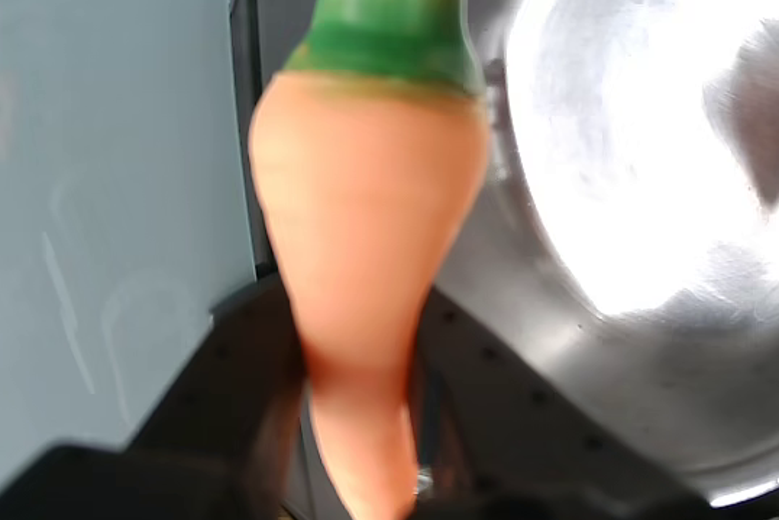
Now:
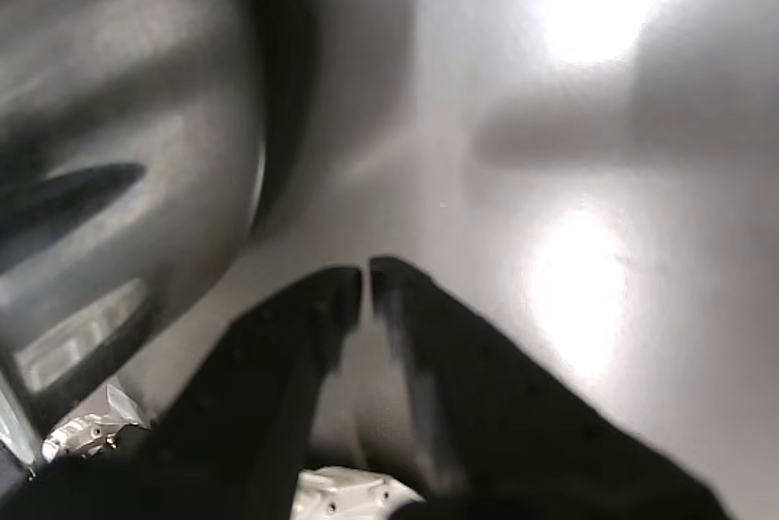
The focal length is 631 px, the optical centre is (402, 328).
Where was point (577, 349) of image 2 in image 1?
out of view
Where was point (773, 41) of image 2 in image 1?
out of view
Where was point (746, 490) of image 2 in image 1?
out of view
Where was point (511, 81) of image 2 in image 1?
out of view
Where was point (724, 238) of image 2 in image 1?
out of view
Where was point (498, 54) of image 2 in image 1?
out of view
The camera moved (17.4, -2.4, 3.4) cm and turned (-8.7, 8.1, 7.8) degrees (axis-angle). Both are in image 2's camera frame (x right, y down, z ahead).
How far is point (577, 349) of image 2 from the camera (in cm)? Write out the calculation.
Same point in image 1: out of view, so can't triangulate
Depth ≈ 15.2 cm
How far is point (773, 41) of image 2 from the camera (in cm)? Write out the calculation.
Same point in image 1: out of view, so can't triangulate
Depth ≈ 8.1 cm
